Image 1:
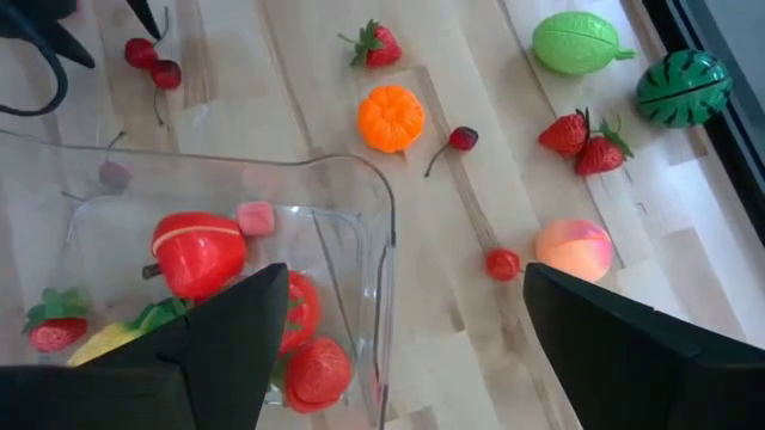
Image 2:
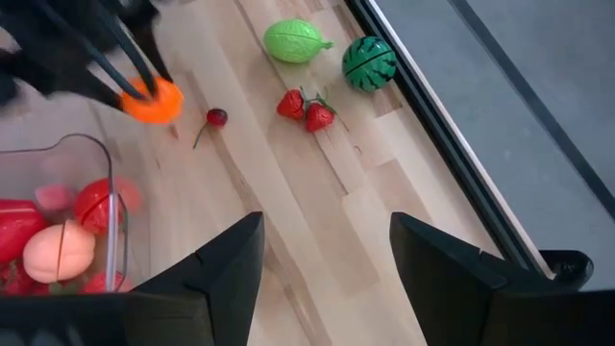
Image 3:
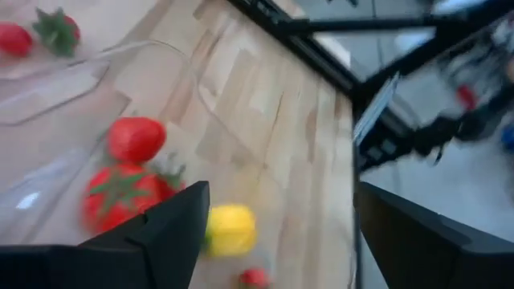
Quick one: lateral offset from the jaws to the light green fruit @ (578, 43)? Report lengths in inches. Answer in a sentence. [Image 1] To be in line with the light green fruit @ (578, 43), the fingertips should slide 5.9 inches to the right.
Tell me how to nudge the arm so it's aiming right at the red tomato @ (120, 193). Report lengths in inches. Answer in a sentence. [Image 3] To point right at the red tomato @ (120, 193), I need to shift 4.4 inches to the left and 1.6 inches down.
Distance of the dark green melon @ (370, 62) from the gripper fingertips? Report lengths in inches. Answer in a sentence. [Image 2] Distance from the claw tips to the dark green melon @ (370, 62) is estimated at 11.0 inches.
